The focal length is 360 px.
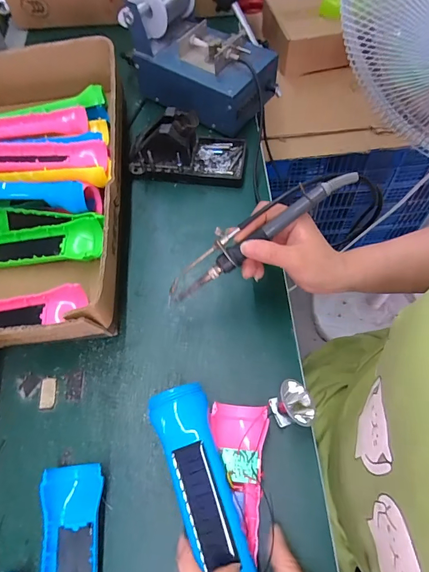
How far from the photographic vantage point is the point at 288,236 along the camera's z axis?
0.345 m

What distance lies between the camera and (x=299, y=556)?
278 millimetres

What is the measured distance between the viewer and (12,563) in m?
0.295

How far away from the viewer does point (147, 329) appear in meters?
0.392

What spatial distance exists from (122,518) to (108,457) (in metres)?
0.053

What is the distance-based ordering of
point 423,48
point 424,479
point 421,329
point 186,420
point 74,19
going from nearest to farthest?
point 424,479, point 421,329, point 186,420, point 423,48, point 74,19

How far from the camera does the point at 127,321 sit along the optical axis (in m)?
0.397

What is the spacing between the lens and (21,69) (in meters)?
0.524

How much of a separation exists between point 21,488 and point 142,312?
201 mm

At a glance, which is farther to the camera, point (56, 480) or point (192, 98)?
point (192, 98)

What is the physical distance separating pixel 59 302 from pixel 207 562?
273 mm

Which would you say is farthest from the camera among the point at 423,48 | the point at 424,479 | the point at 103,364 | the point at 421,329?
the point at 423,48

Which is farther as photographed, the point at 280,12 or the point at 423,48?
the point at 280,12

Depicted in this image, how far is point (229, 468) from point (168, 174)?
0.365 metres

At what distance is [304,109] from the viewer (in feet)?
3.057

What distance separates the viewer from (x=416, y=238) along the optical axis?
0.360m

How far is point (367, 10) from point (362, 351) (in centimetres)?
41.1

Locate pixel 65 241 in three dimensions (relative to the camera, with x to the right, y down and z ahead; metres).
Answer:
(-0.174, -0.051, 0.414)

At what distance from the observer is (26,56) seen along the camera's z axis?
1.678 feet

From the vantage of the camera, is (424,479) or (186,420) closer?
(424,479)

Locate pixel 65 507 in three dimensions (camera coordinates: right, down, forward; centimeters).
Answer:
(-13.1, 19.5, 30.7)

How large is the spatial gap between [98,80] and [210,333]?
1.373ft

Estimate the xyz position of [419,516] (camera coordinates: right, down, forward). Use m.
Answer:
(0.103, 0.115, 0.176)
